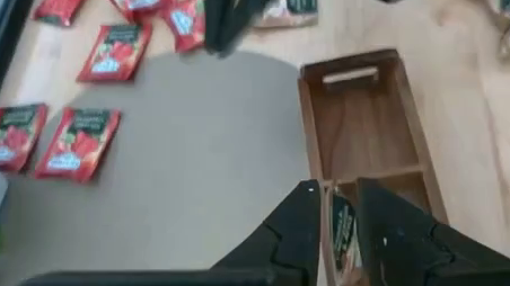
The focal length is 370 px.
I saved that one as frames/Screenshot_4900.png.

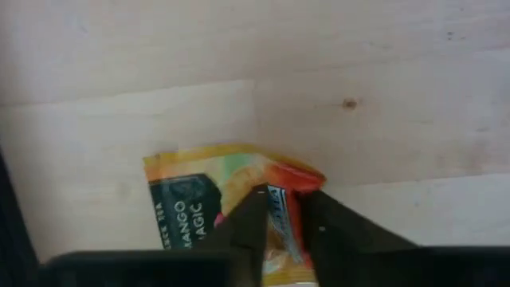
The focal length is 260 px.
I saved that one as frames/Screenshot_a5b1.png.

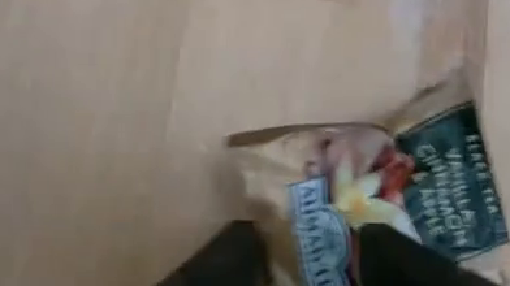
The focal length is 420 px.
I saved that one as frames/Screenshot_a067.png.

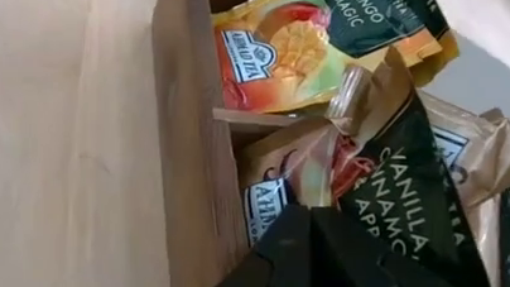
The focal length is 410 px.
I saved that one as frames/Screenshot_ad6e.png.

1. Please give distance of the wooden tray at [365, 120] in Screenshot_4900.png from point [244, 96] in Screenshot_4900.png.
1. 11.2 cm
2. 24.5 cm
1
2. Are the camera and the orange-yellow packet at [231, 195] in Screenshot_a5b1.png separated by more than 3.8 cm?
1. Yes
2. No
1
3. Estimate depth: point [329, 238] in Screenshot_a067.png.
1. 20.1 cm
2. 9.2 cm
2
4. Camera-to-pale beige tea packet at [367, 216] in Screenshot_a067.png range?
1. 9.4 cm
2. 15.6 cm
1
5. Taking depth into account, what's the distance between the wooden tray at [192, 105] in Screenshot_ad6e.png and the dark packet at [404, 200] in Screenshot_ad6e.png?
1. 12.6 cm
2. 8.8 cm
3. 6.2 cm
3
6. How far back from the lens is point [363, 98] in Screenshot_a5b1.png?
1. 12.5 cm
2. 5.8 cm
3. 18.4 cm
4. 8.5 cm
4
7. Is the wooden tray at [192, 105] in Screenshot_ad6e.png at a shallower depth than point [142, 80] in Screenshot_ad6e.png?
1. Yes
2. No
1
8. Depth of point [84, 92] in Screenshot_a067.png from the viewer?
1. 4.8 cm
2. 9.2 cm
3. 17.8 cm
2
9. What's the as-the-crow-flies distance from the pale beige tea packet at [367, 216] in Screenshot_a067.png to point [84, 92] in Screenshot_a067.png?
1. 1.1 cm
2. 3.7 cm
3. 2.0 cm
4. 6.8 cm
4
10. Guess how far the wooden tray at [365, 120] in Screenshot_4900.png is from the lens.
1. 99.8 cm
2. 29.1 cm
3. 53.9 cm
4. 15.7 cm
2
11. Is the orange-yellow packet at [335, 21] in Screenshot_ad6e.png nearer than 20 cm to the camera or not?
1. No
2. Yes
2
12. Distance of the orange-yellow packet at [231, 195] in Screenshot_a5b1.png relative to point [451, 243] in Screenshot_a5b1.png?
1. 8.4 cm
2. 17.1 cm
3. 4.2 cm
1
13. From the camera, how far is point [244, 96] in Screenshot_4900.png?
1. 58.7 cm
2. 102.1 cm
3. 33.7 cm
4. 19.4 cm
3
